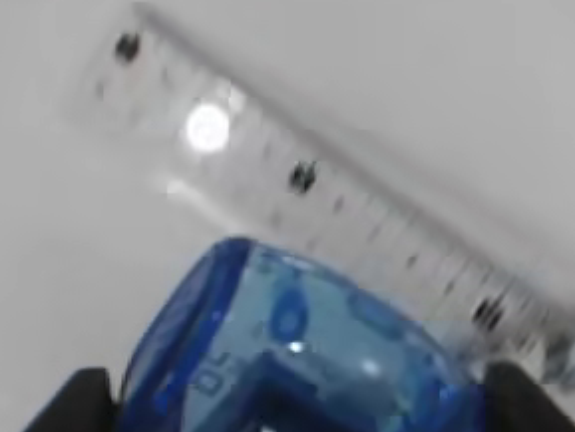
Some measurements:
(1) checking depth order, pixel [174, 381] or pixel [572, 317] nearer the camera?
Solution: Pixel [174, 381]
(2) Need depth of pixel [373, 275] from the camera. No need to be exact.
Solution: Approximately 22 centimetres
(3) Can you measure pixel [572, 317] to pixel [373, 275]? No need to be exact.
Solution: Approximately 4 centimetres
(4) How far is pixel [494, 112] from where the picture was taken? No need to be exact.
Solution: Approximately 22 centimetres
